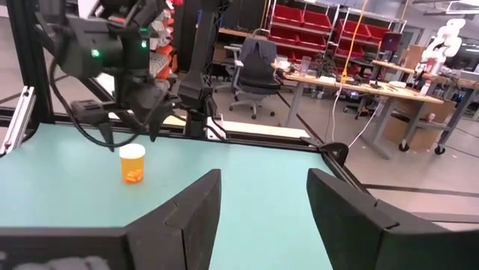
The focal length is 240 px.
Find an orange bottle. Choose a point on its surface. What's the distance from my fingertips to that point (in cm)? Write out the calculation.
Where the fingertips would meet: pixel (264, 177), depth ≈ 10.9 cm
Orange bottle: pixel (132, 163), depth ≈ 45.1 cm
Forward = object depth − fingertip depth = 45.1 − 10.9 = 34.2 cm
Right of the fingertips ≈ -21.2 cm
Down from the fingertips ≈ 3.1 cm
Total distance = √(forward² + right² + down²) = √(34.2² + (-21.2)² + 3.1²) = 40.4 cm
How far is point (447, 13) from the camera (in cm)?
455.3
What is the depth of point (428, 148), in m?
3.318
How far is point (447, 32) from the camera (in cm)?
264.3
